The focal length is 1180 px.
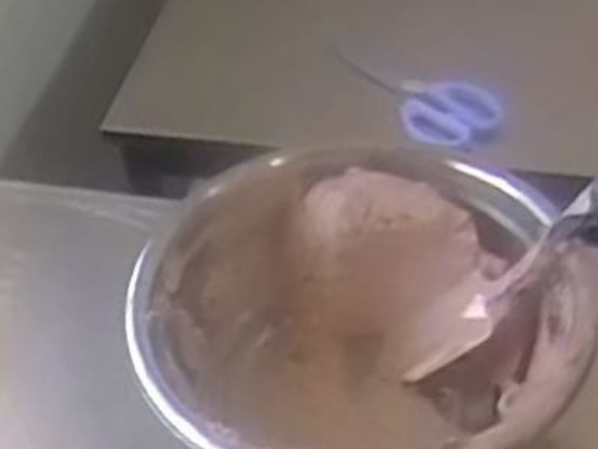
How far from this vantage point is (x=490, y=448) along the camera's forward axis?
61.4 cm

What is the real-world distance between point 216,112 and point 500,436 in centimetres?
91.3

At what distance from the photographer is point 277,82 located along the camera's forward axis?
1430 mm

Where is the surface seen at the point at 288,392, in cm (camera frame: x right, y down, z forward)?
(-0.7, 11.3, 79.0)

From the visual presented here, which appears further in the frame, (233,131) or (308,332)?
(233,131)

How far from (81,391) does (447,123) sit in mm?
397

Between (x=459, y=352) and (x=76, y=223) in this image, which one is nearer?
(x=459, y=352)

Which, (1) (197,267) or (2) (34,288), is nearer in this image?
(1) (197,267)

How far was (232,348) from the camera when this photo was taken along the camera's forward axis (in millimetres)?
791

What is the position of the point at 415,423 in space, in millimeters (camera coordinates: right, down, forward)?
(78, 132, 781)

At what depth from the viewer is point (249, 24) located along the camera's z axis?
1.40 metres

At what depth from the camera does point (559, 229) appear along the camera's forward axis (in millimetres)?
711

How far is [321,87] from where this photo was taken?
54.88 inches

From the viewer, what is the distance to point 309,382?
0.80m

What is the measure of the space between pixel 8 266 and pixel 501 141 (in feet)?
1.43

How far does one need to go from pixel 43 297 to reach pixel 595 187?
0.40 meters

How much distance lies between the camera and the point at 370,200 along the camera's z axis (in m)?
0.78

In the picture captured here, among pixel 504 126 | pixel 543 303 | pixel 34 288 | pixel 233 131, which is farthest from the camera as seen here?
pixel 233 131

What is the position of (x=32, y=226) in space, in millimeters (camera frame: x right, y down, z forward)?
(-210, 2, 924)

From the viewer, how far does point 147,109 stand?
1491mm

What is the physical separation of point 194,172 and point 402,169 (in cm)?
31.7

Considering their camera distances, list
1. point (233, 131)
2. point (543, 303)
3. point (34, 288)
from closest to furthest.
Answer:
point (543, 303) → point (34, 288) → point (233, 131)

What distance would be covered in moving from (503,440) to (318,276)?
221 millimetres
